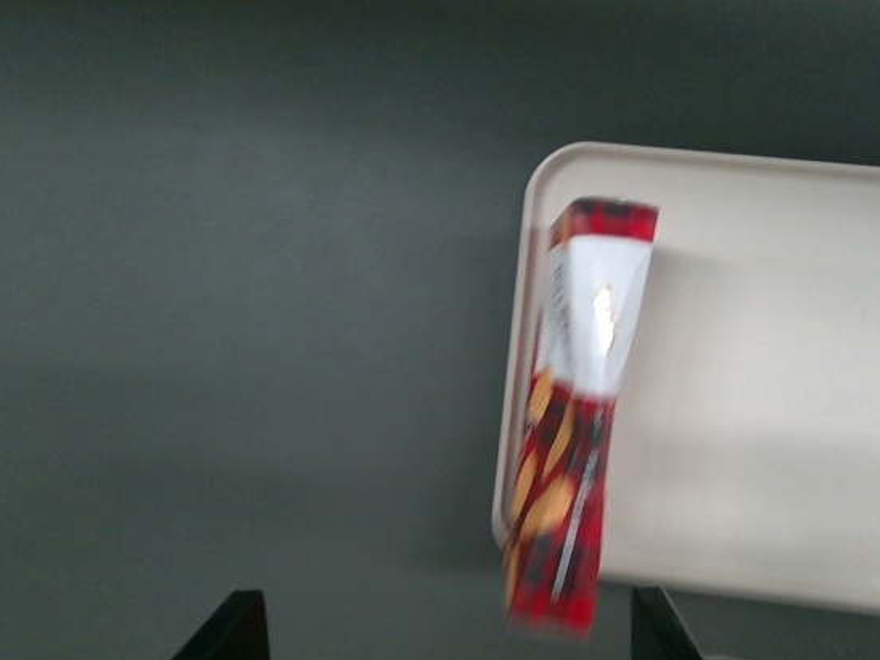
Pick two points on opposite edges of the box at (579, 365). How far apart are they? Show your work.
Real span ≈ 20.4 cm
Edges: (537, 623), (606, 200)
Span in pixels = √((606 - 537)² + (623 - 200)²) = 429 px
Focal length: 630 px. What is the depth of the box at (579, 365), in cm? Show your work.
Distance = focal length × real span / span in pixels = 630 × 20.4 / 429 = 30.0 cm
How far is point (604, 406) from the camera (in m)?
0.289
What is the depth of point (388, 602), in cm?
43.2
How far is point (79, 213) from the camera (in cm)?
41.4
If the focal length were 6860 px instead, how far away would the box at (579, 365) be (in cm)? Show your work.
Distance = focal length × real span / span in pixels = 6860 × 20.4 / 429 = 326.2 cm
